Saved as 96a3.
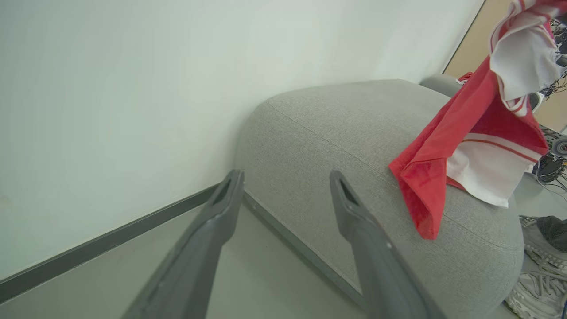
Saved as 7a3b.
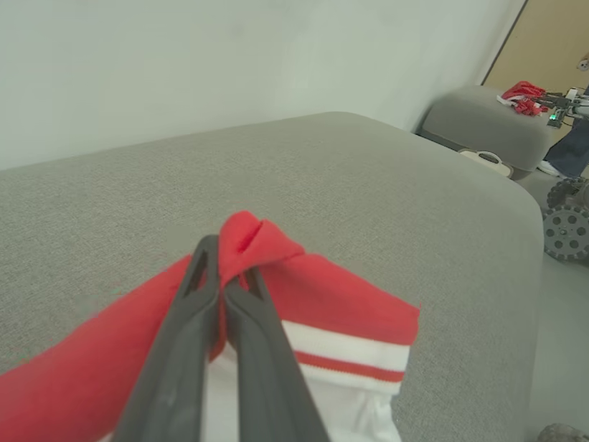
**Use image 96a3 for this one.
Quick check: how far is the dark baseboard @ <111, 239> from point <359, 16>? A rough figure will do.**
~88 centimetres.

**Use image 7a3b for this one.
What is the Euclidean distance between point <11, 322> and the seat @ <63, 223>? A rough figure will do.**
~10 centimetres.

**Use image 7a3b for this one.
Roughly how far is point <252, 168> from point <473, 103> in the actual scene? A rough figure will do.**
~162 centimetres.

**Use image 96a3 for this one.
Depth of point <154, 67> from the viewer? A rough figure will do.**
~33 centimetres.

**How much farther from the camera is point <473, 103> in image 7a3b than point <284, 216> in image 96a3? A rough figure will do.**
126 centimetres.

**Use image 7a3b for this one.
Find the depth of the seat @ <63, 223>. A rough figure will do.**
~24 centimetres.

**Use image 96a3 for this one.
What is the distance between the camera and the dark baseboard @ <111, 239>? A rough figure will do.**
~44 centimetres.

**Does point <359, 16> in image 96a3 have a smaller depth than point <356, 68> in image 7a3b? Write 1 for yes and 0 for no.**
1

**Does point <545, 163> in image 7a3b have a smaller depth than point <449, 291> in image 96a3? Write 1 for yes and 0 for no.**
0

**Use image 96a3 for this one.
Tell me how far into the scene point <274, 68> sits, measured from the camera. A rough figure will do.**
~52 centimetres.

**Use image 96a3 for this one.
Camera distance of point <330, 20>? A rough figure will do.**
~56 centimetres.

